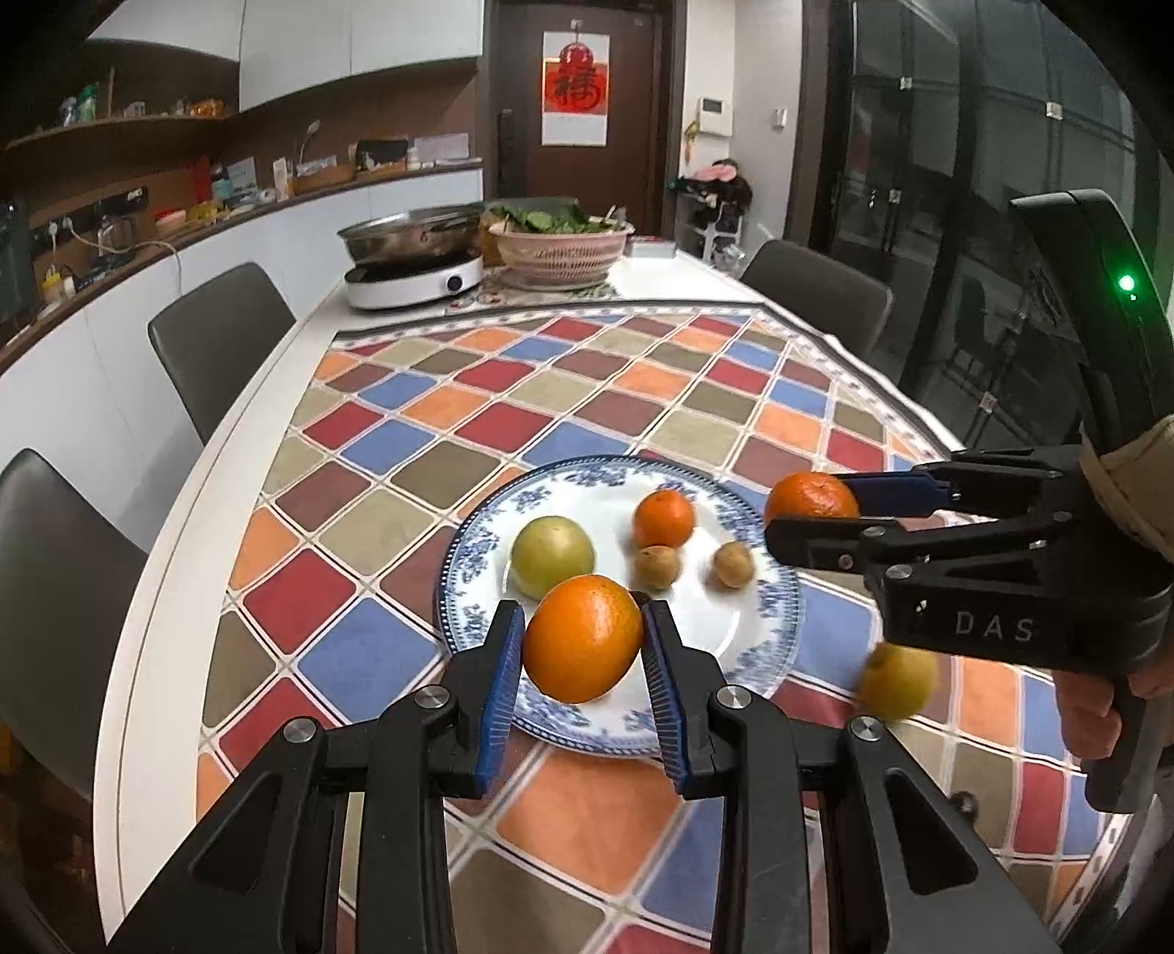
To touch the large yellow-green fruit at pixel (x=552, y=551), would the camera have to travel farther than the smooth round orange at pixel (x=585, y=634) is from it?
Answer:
Yes.
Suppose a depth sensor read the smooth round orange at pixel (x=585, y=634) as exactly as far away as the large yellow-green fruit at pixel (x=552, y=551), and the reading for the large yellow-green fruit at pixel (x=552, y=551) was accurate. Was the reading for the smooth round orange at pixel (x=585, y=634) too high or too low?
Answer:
Too high.
